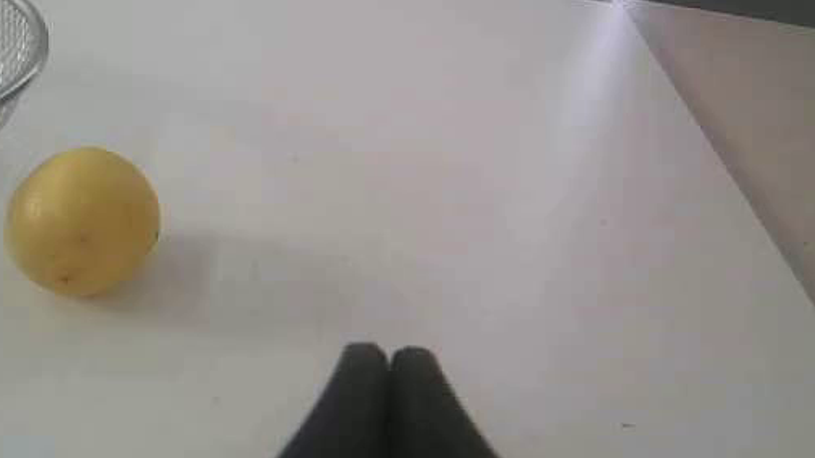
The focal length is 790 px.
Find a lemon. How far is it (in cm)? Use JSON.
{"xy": [84, 216], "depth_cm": 31.2}
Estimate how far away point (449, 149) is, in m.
0.487
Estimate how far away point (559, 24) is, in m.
0.679
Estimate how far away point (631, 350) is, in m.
0.371
